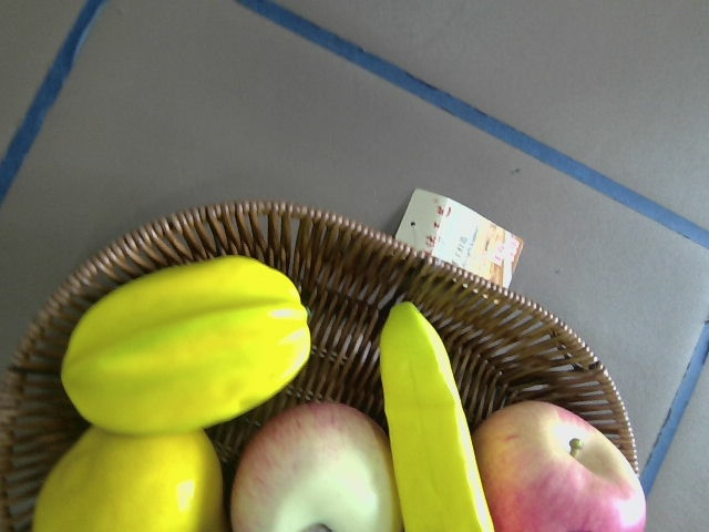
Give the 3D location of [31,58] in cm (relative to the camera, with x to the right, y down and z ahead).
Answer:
(-16.4, -10.4, 25.8)

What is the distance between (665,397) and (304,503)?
23.8 centimetres

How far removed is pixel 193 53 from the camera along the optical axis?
0.886 ft

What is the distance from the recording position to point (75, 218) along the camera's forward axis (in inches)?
10.32

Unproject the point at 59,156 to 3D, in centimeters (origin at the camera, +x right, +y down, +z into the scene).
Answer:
(-15.1, -5.5, 26.1)

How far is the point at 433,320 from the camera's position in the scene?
274 mm

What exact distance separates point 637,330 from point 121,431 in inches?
11.27

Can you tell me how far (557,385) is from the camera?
27.5cm

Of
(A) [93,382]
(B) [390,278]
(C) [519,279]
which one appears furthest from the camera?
(C) [519,279]

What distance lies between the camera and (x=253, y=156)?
27.5cm

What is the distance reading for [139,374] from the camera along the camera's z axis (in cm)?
20.1

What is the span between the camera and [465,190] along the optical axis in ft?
0.961

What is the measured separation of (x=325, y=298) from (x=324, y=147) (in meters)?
0.083

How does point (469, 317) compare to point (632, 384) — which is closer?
point (469, 317)

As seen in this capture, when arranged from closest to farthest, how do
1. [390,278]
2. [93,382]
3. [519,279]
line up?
[93,382], [390,278], [519,279]

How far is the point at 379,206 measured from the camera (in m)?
0.285

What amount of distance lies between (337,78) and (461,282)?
5.16 inches

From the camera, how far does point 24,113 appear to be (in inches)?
10.16

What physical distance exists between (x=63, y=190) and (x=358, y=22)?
17.9 cm

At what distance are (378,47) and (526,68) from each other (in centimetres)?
8.8

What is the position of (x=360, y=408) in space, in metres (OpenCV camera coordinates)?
(0.003, 0.078, 0.278)

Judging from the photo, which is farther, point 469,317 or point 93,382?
point 469,317

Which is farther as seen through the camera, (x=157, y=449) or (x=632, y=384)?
(x=632, y=384)
